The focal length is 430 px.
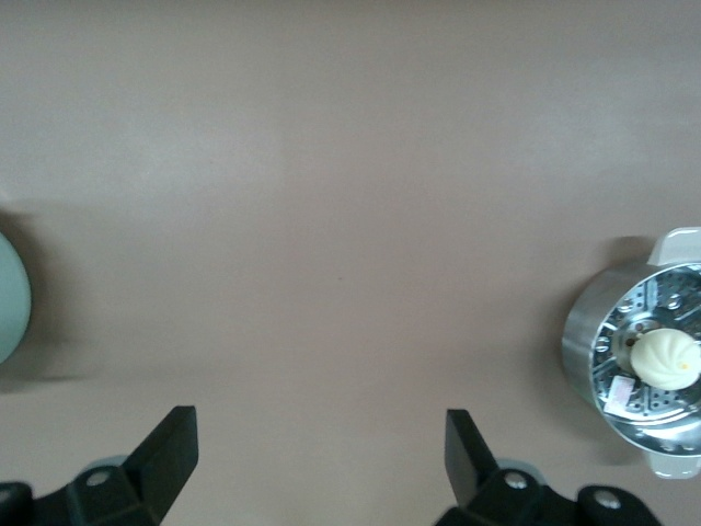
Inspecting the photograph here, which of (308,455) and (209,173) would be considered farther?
(308,455)

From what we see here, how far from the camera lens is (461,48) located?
0.53m

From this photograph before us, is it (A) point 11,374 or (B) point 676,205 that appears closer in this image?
(B) point 676,205

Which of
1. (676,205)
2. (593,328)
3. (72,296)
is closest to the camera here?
(593,328)

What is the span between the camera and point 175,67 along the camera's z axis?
542 mm

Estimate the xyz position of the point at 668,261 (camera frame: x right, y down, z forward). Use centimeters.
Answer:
(36.8, -0.4, 49.0)

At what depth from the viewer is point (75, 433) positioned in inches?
24.13

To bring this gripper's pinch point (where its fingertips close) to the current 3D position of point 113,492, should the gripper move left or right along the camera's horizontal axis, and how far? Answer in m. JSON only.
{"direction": "left", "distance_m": 0.048}

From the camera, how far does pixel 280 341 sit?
1.917 ft

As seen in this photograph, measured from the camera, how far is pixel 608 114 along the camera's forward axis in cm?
53.1

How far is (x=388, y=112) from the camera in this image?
540 mm

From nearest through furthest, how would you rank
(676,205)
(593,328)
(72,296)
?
(593,328) < (676,205) < (72,296)

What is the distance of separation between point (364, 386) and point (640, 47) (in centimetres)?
55.8

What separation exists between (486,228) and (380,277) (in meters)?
0.15

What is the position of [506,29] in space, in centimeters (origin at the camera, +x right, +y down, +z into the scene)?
(19.0, -29.3, 52.2)

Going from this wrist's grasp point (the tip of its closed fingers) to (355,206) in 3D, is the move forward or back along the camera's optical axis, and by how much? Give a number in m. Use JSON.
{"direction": "forward", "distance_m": 0.393}

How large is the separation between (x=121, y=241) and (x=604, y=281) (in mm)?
642

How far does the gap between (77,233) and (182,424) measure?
0.55m

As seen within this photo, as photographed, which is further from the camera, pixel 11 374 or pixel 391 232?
pixel 11 374

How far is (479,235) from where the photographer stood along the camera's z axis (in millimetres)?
557

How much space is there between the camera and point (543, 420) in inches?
23.14

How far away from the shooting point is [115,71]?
54.5 cm

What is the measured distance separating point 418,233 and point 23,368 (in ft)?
1.95

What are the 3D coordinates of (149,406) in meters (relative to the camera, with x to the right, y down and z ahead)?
(-0.292, 0.203, 0.604)

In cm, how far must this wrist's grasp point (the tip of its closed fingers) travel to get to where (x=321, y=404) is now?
45.4

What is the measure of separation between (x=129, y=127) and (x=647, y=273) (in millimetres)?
671

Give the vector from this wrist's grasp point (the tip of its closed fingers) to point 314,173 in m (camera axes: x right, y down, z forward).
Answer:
(-0.039, -0.178, 0.389)
